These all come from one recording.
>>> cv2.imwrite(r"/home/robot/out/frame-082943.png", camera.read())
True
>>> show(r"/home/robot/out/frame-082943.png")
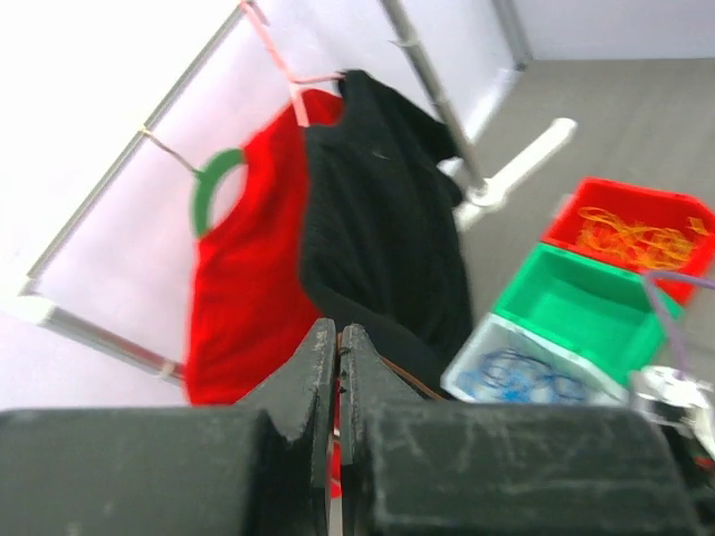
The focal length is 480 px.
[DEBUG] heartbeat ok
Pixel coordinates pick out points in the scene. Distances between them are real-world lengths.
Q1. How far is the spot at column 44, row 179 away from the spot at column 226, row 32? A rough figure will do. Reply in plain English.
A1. About 290 millimetres, straight-line.

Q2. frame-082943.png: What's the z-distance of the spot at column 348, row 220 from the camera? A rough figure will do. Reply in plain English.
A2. About 482 millimetres from the camera.

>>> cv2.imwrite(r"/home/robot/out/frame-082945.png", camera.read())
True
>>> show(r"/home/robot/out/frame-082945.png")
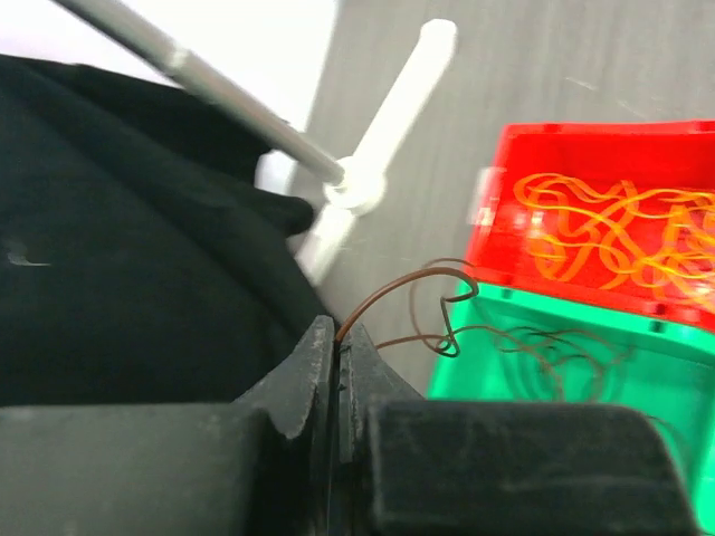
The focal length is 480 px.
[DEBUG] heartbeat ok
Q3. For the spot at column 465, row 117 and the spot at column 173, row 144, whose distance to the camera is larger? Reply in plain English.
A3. The spot at column 465, row 117 is more distant.

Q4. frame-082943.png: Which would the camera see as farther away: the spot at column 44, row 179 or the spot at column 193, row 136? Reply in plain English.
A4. I'd go with the spot at column 193, row 136.

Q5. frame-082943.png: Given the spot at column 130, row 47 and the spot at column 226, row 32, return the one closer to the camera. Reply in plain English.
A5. The spot at column 226, row 32.

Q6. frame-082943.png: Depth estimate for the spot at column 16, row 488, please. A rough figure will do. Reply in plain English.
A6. 30 millimetres from the camera.

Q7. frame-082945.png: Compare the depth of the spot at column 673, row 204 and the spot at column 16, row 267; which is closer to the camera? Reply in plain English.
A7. The spot at column 16, row 267 is in front.

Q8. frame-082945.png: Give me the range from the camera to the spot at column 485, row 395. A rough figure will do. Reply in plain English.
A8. It's 391 millimetres away.

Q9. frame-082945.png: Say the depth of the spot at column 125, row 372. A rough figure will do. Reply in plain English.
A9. Close to 252 millimetres.

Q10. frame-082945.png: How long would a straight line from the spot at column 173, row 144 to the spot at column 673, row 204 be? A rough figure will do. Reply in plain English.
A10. It's about 360 millimetres.

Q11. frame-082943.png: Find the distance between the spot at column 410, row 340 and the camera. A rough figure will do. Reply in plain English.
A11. It's about 449 millimetres away.

